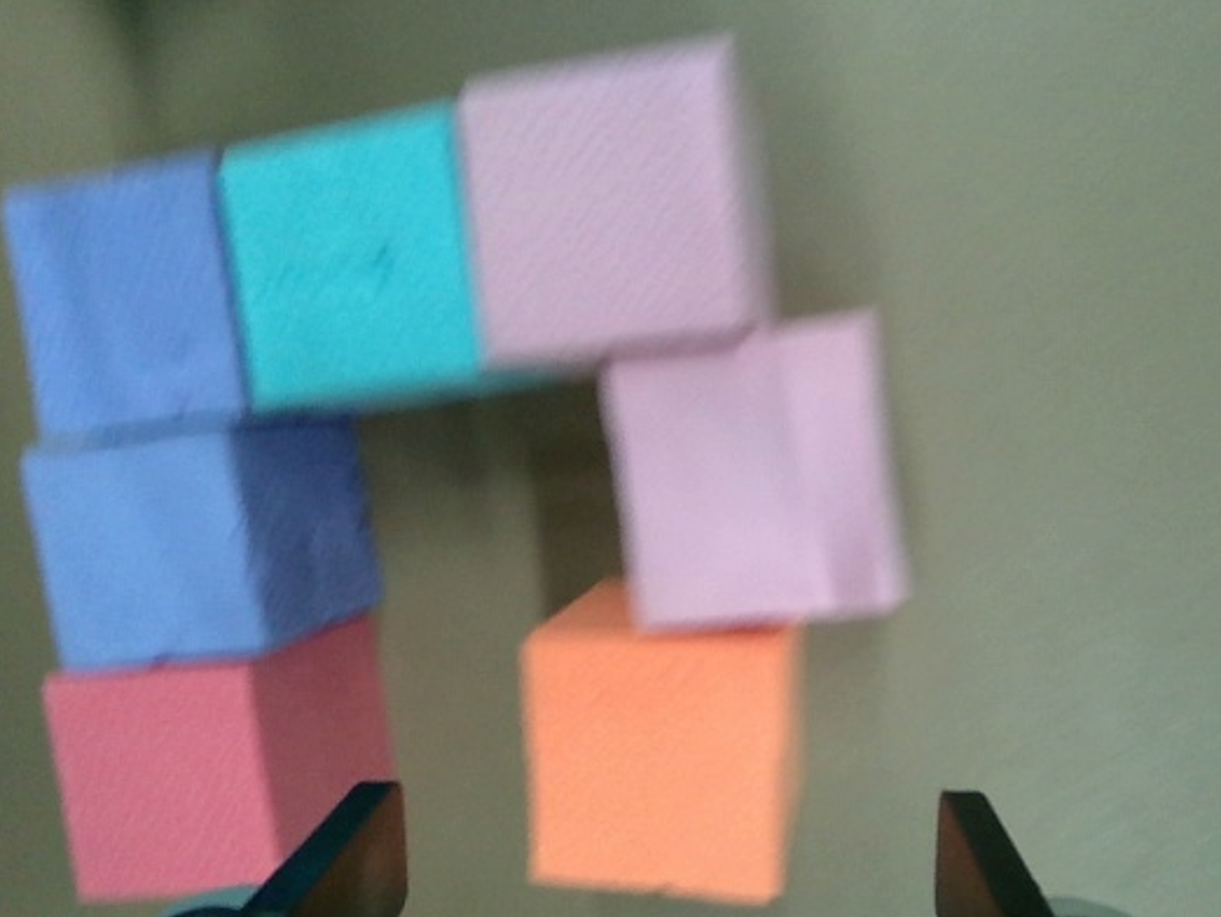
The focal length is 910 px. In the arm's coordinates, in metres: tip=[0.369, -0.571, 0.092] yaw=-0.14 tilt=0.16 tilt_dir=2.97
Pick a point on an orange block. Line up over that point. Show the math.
Orange block: at (665, 731)
Spot straight below the gripper: (706, 768)
Offset right in the image: about -0.009 m
Offset up in the image: about 0.008 m
Image right, in the arm's axes = (cos(yaw), sin(yaw)) = (cos(-0.14), sin(-0.14)) = (0.990, -0.140)
Image up, in the arm's axes = (-sin(yaw), cos(yaw)) = (0.140, 0.990)
Move = offset right * image right + offset up * image up = -0.009 * (0.990, -0.140) + 0.008 * (0.140, 0.990) = (-0.008, 0.009) m
New position = tip + move = (0.369, -0.571) + (-0.008, 0.009) = (0.361, -0.562) m
Distance to move = sqrt((-0.008)^2 + 0.009^2) = 0.012 m
Already lined up (within 0.02 m)? 0.012 < 0.02, so yes
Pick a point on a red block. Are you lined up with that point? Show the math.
Red block: at (211, 777)
Spot straight below the gripper: (706, 768)
Offset right in the image: about -0.129 m
Offset up in the image: about -0.011 m
Image right, in the arm's axes = (cos(yaw), sin(yaw)) = (cos(-0.14), sin(-0.14)) = (0.990, -0.140)
Image up, in the arm's axes = (-sin(yaw), cos(yaw)) = (0.140, 0.990)
Move = offset right * image right + offset up * image up = -0.129 * (0.990, -0.140) + (-0.011) * (0.140, 0.990) = (-0.129, 0.007) m
New position = tip + move = (0.369, -0.571) + (-0.129, 0.007) = (0.240, -0.564) m
Distance to move = sqrt((-0.129)^2 + 0.007^2) = 0.129 m
Lined up (within 0.02 m)? 0.129 >= 0.02, so no
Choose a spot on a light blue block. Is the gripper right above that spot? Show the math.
Light blue block: at (349, 251)
Spot straight below the gripper: (706, 768)
Offset right in the image: about -0.081 m
Offset up in the image: about 0.115 m
Image right, in the arm's axes = (cos(yaw), sin(yaw)) = (cos(-0.14), sin(-0.14)) = (0.990, -0.140)
Image up, in the arm's axes = (-sin(yaw), cos(yaw)) = (0.140, 0.990)
Move = offset right * image right + offset up * image up = -0.081 * (0.990, -0.140) + 0.115 * (0.140, 0.990) = (-0.064, 0.125) m
New position = tip + move = (0.369, -0.571) + (-0.064, 0.125) = (0.305, -0.446) m
Distance to move = sqrt((-0.064)^2 + 0.125^2) = 0.140 m
Lined up (within 0.02 m)? 0.140 >= 0.02, so no
